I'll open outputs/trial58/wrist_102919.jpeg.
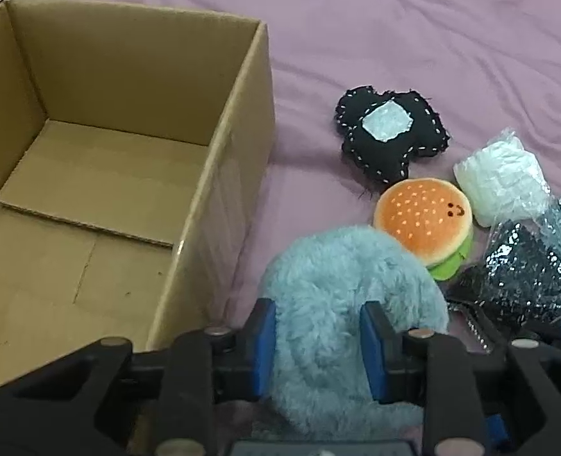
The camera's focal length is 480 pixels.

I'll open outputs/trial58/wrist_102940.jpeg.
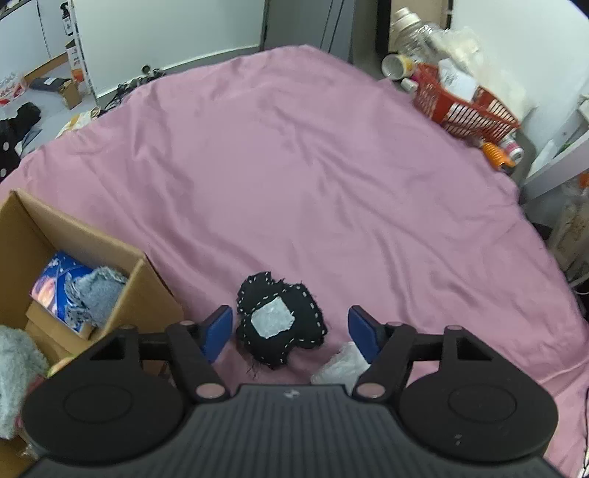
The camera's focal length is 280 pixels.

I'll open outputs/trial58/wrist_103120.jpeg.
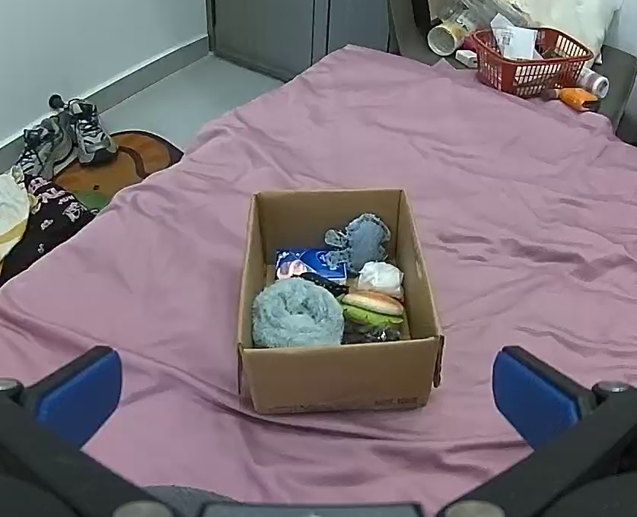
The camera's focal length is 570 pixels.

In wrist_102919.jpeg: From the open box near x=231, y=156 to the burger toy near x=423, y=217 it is 4 in.
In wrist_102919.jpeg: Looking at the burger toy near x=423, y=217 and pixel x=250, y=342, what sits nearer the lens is pixel x=250, y=342.
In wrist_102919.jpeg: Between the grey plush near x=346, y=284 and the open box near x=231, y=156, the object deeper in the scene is the open box.
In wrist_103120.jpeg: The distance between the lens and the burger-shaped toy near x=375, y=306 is 20 in.
